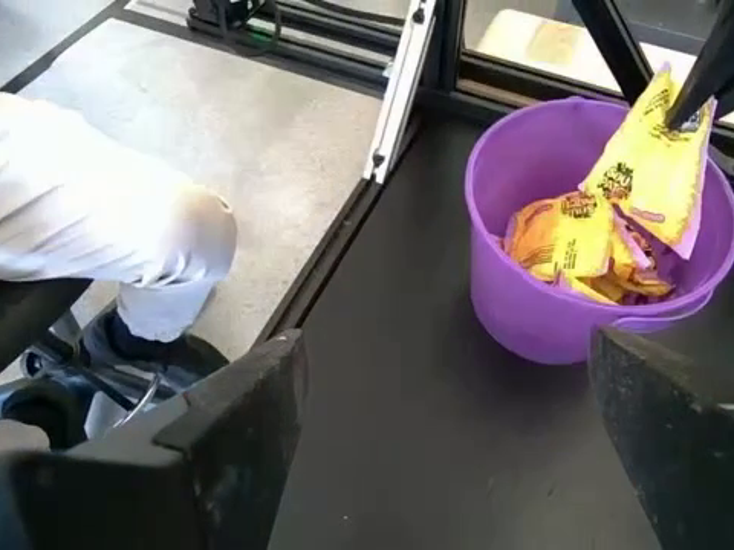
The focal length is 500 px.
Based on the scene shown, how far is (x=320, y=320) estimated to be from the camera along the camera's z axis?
36.3 centimetres

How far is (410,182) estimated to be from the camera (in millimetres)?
428

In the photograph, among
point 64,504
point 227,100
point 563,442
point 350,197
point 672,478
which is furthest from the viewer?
point 227,100

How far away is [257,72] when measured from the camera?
1889mm

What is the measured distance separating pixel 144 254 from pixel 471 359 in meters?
0.45

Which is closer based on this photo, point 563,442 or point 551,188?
point 563,442

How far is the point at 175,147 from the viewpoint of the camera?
1.69m

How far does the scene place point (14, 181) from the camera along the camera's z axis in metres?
0.60

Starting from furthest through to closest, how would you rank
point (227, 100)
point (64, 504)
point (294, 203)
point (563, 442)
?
point (227, 100), point (294, 203), point (563, 442), point (64, 504)

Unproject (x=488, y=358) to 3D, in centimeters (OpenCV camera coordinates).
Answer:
(8.5, 5.8, 33.9)

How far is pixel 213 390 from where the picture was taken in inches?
3.00

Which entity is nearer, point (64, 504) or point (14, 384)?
point (64, 504)

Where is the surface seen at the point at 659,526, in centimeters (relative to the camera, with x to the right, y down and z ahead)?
(4.9, 4.2, 8.0)

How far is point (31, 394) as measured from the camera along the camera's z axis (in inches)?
36.99

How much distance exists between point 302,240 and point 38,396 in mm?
731

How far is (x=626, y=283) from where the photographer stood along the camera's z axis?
28.1 centimetres

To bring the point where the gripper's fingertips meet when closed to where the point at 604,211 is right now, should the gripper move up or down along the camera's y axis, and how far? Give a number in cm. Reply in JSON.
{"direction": "up", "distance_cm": 5.5}

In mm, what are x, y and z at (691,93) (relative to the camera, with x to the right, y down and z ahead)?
(149, -83, 215)

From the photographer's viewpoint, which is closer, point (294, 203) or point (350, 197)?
point (350, 197)

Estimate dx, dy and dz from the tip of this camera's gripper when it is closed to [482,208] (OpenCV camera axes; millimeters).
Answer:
(58, -62, 210)

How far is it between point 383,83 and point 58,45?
2189mm

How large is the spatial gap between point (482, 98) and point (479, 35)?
121 millimetres

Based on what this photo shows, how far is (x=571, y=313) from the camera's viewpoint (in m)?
0.24

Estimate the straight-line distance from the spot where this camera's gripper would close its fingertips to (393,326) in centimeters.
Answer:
24.9

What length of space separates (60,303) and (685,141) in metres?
0.80

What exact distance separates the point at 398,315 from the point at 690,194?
7.83 inches

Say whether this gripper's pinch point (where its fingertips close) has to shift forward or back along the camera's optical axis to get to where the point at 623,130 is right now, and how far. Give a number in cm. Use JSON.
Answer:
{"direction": "forward", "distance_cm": 14.8}
